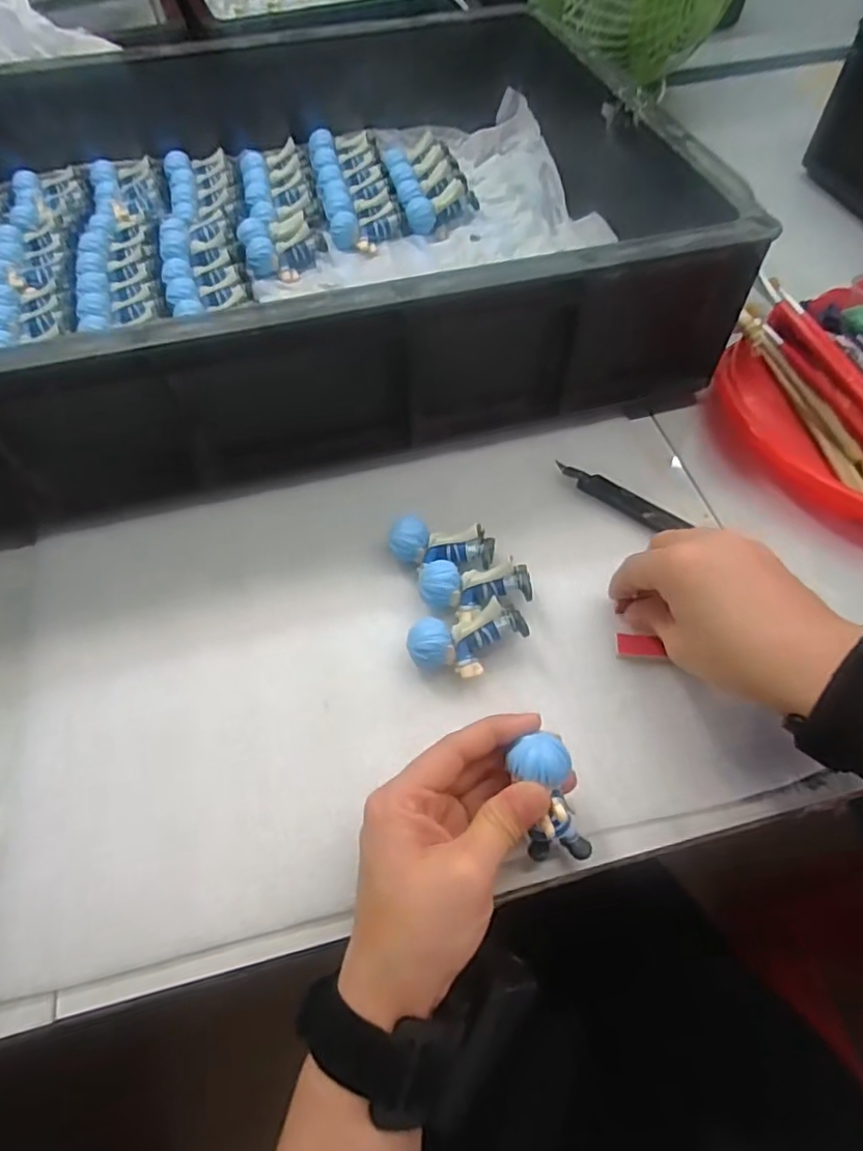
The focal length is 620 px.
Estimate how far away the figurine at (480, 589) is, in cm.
35.7
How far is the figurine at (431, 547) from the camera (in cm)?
37.2
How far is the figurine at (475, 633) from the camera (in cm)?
34.0
